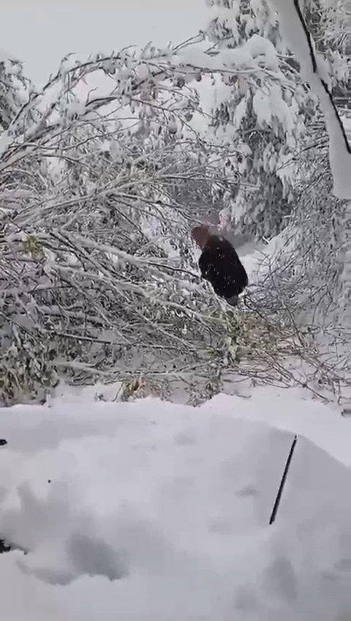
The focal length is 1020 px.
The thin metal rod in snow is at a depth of 3.58m.
